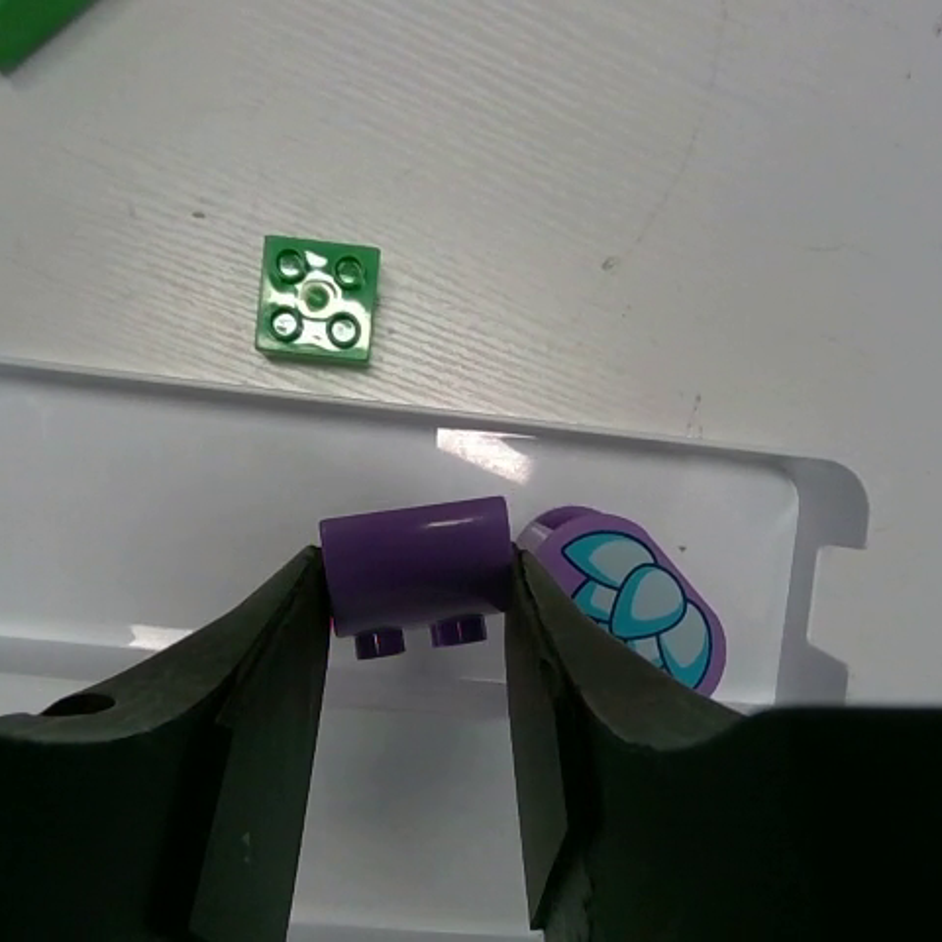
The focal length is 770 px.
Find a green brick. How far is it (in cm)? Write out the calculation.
Pixel: (318, 285)
Endpoints: (259, 294), (376, 307)
Size in pixels = sqrt((376 - 259)**2 + (307 - 294)**2) = 118 px
Physical size ~ 3.2 cm
Distance from the camera = focal length * physical size / size in pixels = 770 * 3.2 / 118 = 20.9 cm
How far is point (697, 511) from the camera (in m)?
0.24
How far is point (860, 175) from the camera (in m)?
0.24
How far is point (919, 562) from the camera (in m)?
0.25
